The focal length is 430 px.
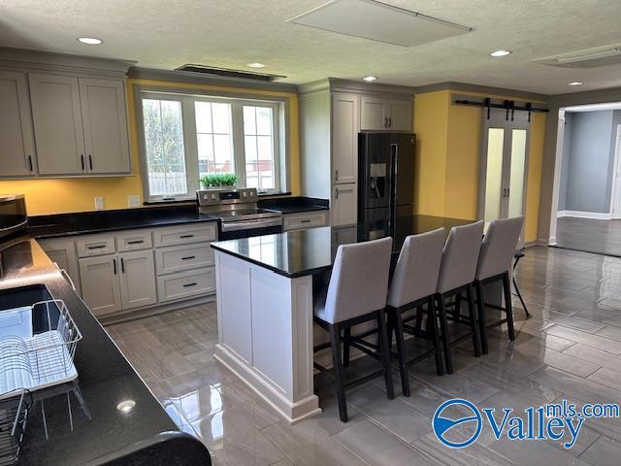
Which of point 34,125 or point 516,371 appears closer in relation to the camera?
point 516,371

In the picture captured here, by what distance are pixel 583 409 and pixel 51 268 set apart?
313 centimetres

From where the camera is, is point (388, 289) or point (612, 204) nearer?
point (388, 289)

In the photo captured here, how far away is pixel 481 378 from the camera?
2.85 metres

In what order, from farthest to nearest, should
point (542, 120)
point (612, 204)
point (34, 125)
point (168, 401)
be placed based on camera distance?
point (612, 204), point (542, 120), point (34, 125), point (168, 401)

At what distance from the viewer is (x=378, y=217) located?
545cm

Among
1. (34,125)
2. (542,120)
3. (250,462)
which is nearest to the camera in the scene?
(250,462)

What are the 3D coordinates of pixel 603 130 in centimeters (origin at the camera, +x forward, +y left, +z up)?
(899, -617, 216)

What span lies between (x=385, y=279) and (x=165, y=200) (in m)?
2.94

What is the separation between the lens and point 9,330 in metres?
1.44

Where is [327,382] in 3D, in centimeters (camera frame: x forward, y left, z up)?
(281, -11, -98)

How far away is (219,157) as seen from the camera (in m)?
4.97

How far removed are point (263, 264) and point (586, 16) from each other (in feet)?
8.38

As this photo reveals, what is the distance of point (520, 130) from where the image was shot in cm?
621

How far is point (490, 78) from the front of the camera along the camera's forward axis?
16.1ft

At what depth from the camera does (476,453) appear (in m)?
2.13

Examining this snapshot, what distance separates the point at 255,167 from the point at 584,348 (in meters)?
3.82

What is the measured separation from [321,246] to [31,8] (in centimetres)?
219

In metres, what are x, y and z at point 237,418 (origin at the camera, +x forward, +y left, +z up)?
(2.45, 0.42, -1.07)

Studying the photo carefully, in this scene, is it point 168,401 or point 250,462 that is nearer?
point 250,462

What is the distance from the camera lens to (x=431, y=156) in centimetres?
551

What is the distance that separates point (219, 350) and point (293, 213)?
2090mm

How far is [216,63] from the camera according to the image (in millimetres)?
3908
